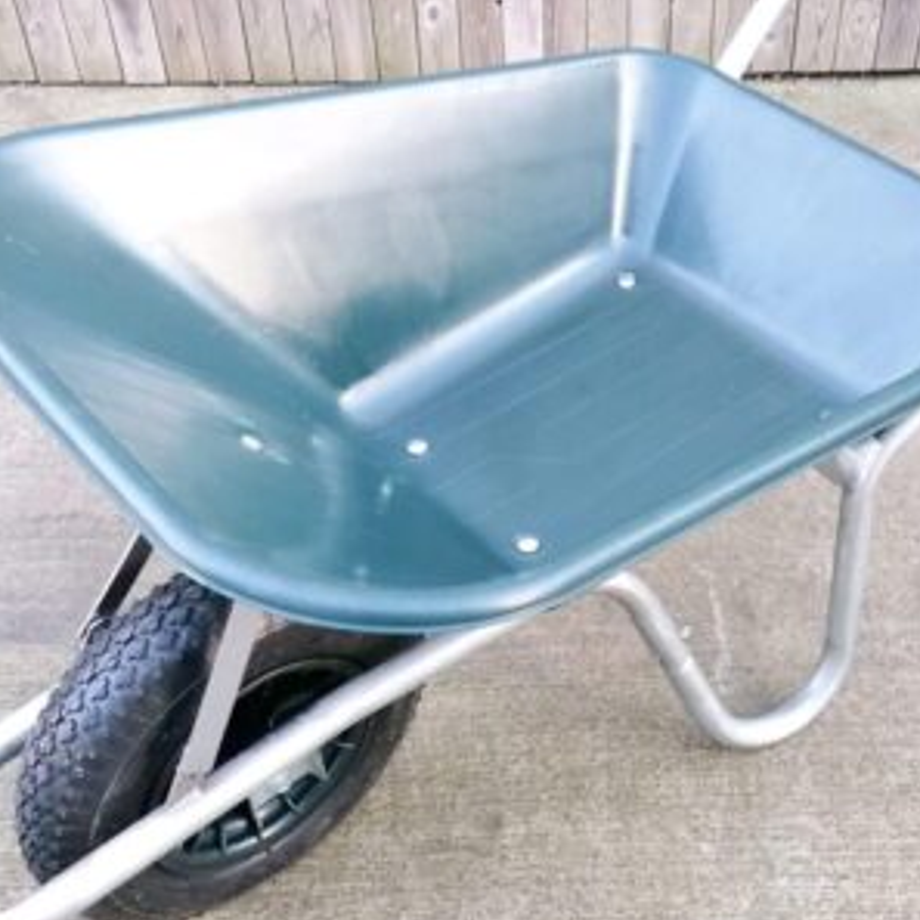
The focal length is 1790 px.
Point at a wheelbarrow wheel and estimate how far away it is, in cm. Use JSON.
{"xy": [150, 732], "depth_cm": 139.2}
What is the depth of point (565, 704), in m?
1.771
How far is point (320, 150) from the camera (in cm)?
156.8
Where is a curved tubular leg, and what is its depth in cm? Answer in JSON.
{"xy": [831, 648], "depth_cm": 168.8}
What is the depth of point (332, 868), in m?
1.623
